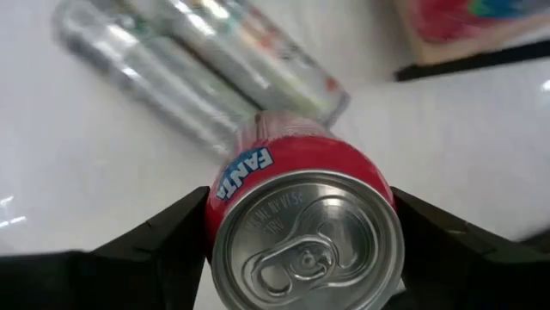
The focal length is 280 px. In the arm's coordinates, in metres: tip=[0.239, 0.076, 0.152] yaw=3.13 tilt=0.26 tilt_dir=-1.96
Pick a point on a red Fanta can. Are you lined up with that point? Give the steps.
Red Fanta can: pixel (306, 219)
Going straight down, the gripper lands at: (301, 202)
Gap right in the picture: about -0.005 m
Gap up in the picture: about 0.006 m, ignoring height (the point only appears below the landing spot because of the viewpoint)
Picture right, in the arm's axes = (cos(yaw), sin(yaw)) = (cos(3.13), sin(3.13)) = (-1.000, 0.012)
Picture up, in the arm's axes = (-sin(yaw), cos(yaw)) = (-0.012, -1.000)
Move = gap right * picture right + gap up * picture up = -0.005 * (-1.000, 0.012) + 0.006 * (-0.012, -1.000) = (0.005, -0.006) m
Goal = tip + move = (0.239, 0.076) + (0.005, -0.006) = (0.244, 0.070) m
Length of the move = sqrt(0.005^2 + (-0.006)^2) = 0.008 m
Lined up (within 0.02 m)? 0.008 < 0.02, so yes
